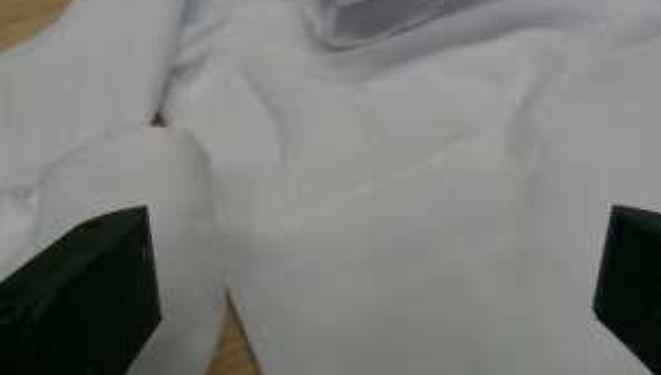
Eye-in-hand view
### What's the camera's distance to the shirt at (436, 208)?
16.9 cm.

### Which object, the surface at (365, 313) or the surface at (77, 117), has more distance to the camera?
The surface at (77, 117).

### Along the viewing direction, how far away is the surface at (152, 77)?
19.1 cm.

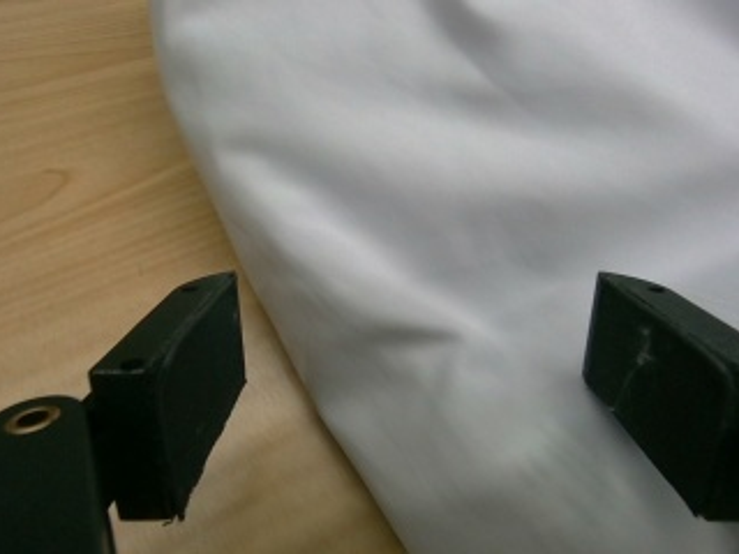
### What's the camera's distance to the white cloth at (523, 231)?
14.6 cm.

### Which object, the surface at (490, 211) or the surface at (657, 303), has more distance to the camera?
The surface at (490, 211).

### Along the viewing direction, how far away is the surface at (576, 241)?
15.0 cm.

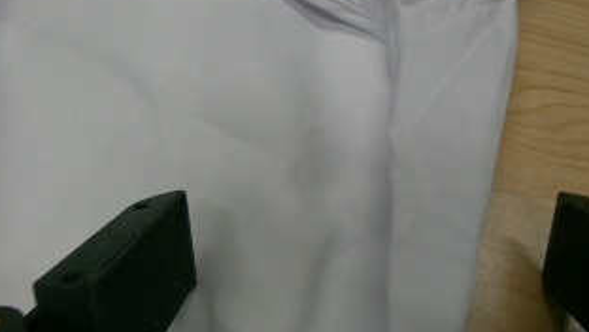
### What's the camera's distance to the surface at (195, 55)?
13.4 cm.

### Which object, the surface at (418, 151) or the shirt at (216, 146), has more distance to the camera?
The shirt at (216, 146).

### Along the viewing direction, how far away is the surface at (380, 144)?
11.3 cm.

